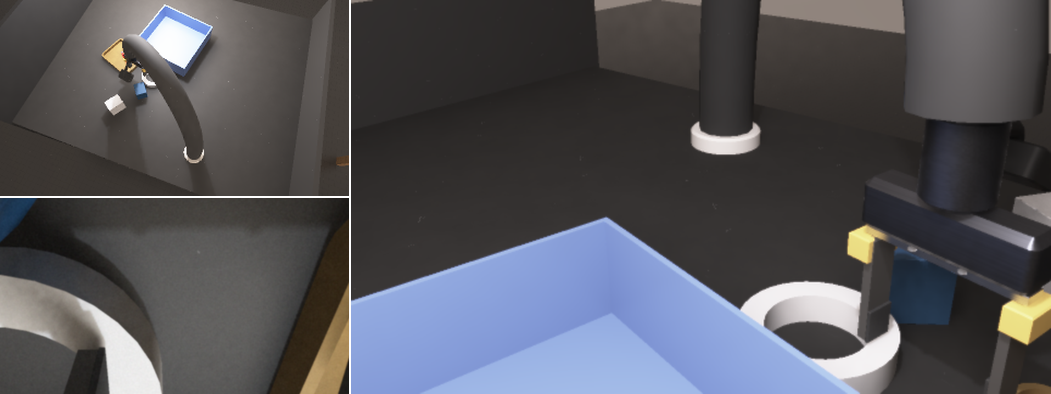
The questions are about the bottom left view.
How much farther off is the spot at pixel (34, 364) than the spot at pixel (10, 241)? Roughly is fine. Spell it out. Three centimetres
Give me the depth of the spot at pixel (235, 337). Roughly is fine. Spell it out. Sixteen centimetres
How far off is the spot at pixel (255, 328) from whoever took this picture? Roughly is fine. Spell it out. Sixteen centimetres
How far away from the viewer does the spot at pixel (295, 272) sit? Roughly is fine. Spell it out. Fourteen centimetres
Does the spot at pixel (261, 289) fall at a range of less than 7 centimetres from the camera? True or false? False
What's the depth of the spot at pixel (134, 302) in this frame? Roughly is fine. Spell it out. Fifteen centimetres
Between the spot at pixel (235, 337) and the spot at pixel (34, 364), how far is it? Roughly is fine. Spell it out. Nine centimetres
